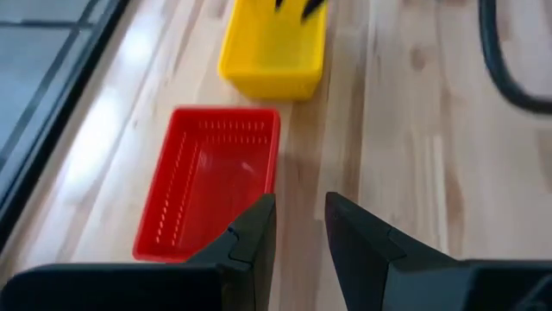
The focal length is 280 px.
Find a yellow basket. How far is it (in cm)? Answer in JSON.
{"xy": [271, 61], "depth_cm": 38.9}
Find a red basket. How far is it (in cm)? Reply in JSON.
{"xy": [216, 174], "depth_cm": 32.5}
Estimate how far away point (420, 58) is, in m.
0.361
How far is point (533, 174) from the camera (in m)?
0.287
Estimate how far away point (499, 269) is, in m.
0.035
